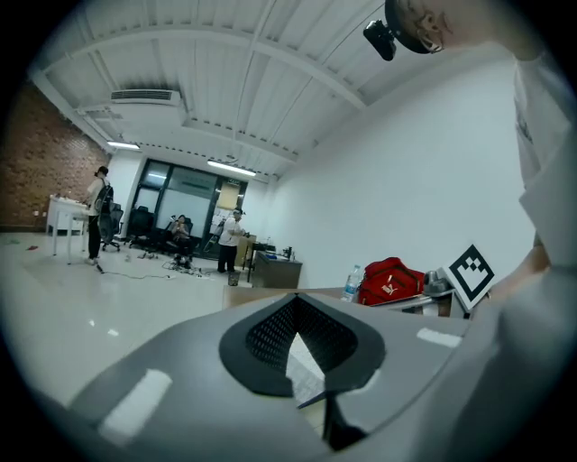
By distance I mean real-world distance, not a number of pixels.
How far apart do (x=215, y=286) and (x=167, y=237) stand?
234.1cm

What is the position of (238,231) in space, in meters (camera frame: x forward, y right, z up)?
(2.654, -1.079, -0.034)

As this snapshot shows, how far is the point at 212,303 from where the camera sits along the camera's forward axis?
1518 mm

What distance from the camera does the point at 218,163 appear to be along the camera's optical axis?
108.46 inches

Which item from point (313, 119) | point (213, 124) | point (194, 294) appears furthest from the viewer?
point (213, 124)

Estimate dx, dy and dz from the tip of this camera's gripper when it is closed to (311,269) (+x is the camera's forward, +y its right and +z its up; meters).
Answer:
(1.526, 0.237, -0.437)

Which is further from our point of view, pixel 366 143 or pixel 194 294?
pixel 194 294

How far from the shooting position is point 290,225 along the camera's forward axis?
7.878 feet

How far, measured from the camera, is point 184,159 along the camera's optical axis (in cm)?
312.8

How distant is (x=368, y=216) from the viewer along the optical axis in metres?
1.083

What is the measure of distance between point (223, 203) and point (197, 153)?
63.39 inches

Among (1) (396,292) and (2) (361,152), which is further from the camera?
(2) (361,152)

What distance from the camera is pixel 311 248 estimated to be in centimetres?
172.9

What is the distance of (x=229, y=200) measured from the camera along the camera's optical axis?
383.8 cm

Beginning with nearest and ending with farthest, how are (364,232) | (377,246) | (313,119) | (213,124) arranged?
1. (377,246)
2. (364,232)
3. (313,119)
4. (213,124)

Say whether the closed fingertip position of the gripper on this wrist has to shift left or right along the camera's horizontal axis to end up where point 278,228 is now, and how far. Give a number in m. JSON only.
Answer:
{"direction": "left", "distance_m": 0.299}

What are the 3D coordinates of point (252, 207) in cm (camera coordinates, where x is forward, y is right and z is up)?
(390.7, -114.5, 67.1)

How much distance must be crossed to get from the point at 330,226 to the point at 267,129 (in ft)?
6.953

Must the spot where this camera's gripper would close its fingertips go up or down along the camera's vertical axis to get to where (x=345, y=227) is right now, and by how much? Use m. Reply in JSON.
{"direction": "up", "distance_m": 0.072}

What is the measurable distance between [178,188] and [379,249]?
4803 mm

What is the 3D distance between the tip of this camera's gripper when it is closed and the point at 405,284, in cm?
73.5

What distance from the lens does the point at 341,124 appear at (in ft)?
5.337

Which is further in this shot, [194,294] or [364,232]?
[194,294]

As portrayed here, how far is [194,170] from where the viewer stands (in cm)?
342.1

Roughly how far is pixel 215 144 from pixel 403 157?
11.765 ft

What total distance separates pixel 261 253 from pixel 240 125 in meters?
2.373

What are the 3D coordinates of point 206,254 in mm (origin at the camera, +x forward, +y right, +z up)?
(3522, -2469, -701)
